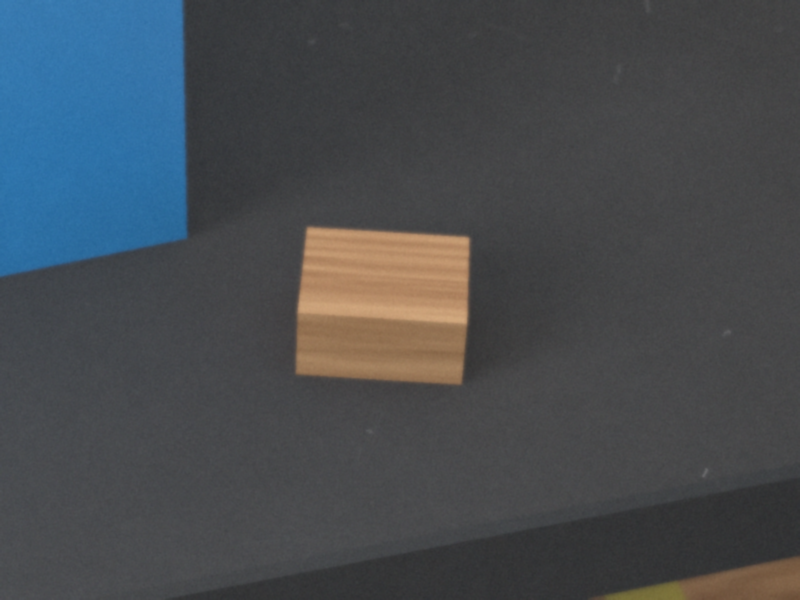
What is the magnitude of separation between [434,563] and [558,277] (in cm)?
8.6

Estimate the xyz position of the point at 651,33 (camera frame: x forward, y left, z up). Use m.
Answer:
(0.576, -0.065, 0.069)

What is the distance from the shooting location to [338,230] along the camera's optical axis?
18.97 inches

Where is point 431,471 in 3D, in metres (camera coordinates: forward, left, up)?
(0.453, -0.006, -0.035)

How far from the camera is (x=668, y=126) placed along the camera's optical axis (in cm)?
54.6

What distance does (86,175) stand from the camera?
0.48 meters

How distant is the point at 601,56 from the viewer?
1.860 feet

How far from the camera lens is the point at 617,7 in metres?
0.58

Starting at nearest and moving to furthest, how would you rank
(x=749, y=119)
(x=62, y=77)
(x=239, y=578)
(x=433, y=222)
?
(x=239, y=578) < (x=62, y=77) < (x=433, y=222) < (x=749, y=119)

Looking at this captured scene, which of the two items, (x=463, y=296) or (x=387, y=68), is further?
(x=387, y=68)

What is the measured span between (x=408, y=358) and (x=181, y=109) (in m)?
0.07

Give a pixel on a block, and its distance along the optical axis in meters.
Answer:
(383, 306), 0.464 meters

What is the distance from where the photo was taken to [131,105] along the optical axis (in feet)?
1.56

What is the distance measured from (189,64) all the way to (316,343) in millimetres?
117

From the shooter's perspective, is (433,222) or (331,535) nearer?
(331,535)

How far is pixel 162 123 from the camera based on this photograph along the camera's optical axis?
48.0 centimetres

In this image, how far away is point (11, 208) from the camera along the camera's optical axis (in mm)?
480

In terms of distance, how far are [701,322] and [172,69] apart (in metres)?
0.13
